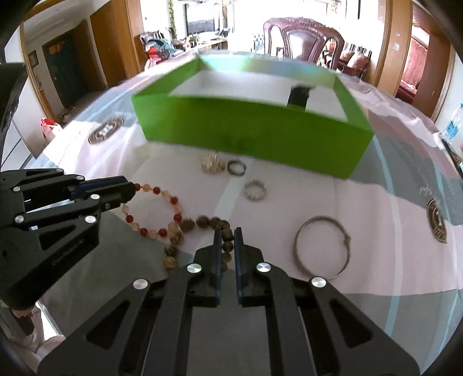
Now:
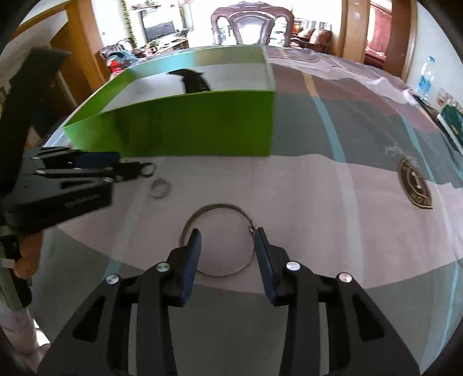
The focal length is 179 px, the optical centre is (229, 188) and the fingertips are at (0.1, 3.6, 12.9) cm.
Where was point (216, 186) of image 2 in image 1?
[311, 198]
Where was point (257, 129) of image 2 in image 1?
[349, 157]
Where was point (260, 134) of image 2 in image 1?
[350, 161]
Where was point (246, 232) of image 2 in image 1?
[341, 244]
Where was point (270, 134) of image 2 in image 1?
[356, 164]
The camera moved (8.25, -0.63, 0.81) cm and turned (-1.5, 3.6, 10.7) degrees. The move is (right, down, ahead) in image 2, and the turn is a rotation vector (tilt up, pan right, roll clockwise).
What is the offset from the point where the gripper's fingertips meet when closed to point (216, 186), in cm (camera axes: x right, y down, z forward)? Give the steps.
Same point in image 1: (311, 198)
Lens distortion: too large to triangulate
Depth ≈ 16.5 cm
Right of the camera = (x - centre x) × depth / focal length = (216 - 229) × 16.5 / 179 = -1.2 cm
Down from the camera = (y - centre y) × depth / focal length = (186 - 188) × 16.5 / 179 = -0.2 cm
From the fingertips = (right, down, depth) - fingertips = (-1.2, -0.2, 16.5) - (0.1, 3.6, 12.9) = (-1.3, -3.8, 3.6) cm
Between the fingers? no
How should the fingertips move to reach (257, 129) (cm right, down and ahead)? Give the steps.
Same point in image 1: (349, 157)
Lens distortion: too large to triangulate
Depth ≈ 15.0 cm
Right of the camera ≈ 2.5 cm
Down from the camera ≈ -5.2 cm
From the fingertips = (right, down, depth) - fingertips = (2.5, -5.2, 15.0) - (0.1, 3.6, 12.9) = (2.4, -8.8, 2.1) cm
Between the fingers? no
